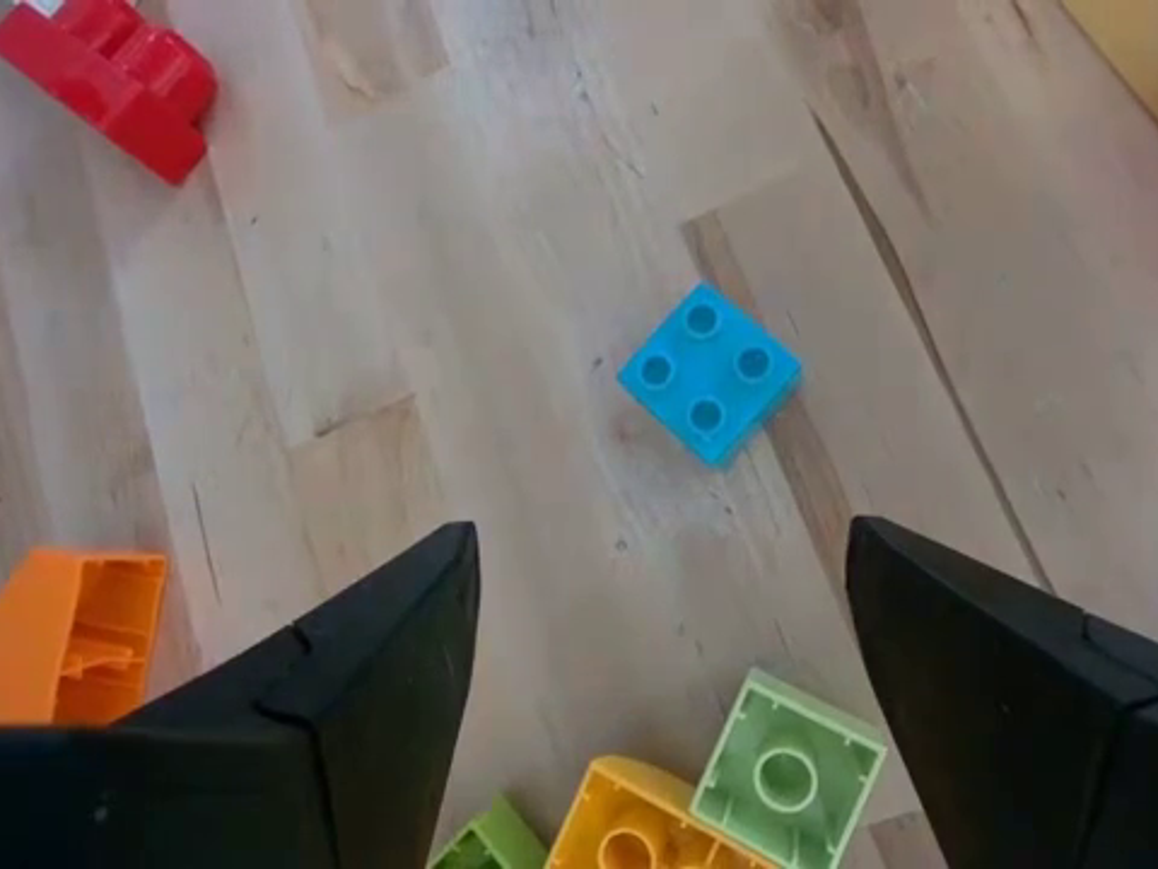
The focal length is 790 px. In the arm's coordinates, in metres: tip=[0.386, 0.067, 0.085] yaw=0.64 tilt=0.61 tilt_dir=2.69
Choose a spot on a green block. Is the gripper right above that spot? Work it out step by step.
Green block: pixel (787, 783)
Going straight down, the gripper lands at: (762, 564)
Offset right in the picture ≈ 0.007 m
Offset up in the picture ≈ -0.046 m
Picture right, in the arm's axes = (cos(yaw), sin(yaw)) = (cos(0.64), sin(0.64)) = (0.802, 0.597)
Picture up, in the arm's axes = (-sin(yaw), cos(yaw)) = (-0.597, 0.802)
Move = offset right × picture right + offset up × picture up = 0.007 × (0.802, 0.597) + (-0.046) × (-0.597, 0.802) = (0.033, -0.033) m
New position = tip + move = (0.386, 0.067) + (0.033, -0.033) = (0.419, 0.034) m
Length of the move = √(0.033² + (-0.033)²) = 0.047 m
Lined up (within 0.02 m)? 0.047 ≥ 0.02, so no
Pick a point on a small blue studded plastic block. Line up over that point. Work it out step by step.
Small blue studded plastic block: pixel (712, 375)
Going straight down, the gripper lands at: (762, 564)
Offset right in the picture ≈ -0.007 m
Offset up in the picture ≈ 0.044 m
Picture right, in the arm's axes = (cos(yaw), sin(yaw)) = (cos(0.64), sin(0.64)) = (0.802, 0.597)
Picture up, in the arm's axes = (-sin(yaw), cos(yaw)) = (-0.597, 0.802)
Move = offset right × picture right + offset up × picture up = -0.007 × (0.802, 0.597) + 0.044 × (-0.597, 0.802) = (-0.032, 0.031) m
New position = tip + move = (0.386, 0.067) + (-0.032, 0.031) = (0.354, 0.098) m
Length of the move = √((-0.032)² + 0.031²) = 0.045 m
Lined up already (within 0.02 m)? 0.045 ≥ 0.02, so no
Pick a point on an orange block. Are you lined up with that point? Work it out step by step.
Orange block: pixel (47, 665)
Going straight down, the gripper lands at: (762, 564)
Offset right in the picture ≈ -0.185 m
Offset up in the picture ≈ -0.027 m
Picture right, in the arm's axes = (cos(yaw), sin(yaw)) = (cos(0.64), sin(0.64)) = (0.802, 0.597)
Picture up, in the arm's axes = (-sin(yaw), cos(yaw)) = (-0.597, 0.802)
Move = offset right × picture right + offset up × picture up = -0.185 × (0.802, 0.597) + (-0.027) × (-0.597, 0.802) = (-0.132, -0.132) m
New position = tip + move = (0.386, 0.067) + (-0.132, -0.132) = (0.254, -0.065) m
Length of the move = √((-0.132)² + (-0.132)²) = 0.187 m
Lined up (within 0.02 m)? 0.187 ≥ 0.02, so no
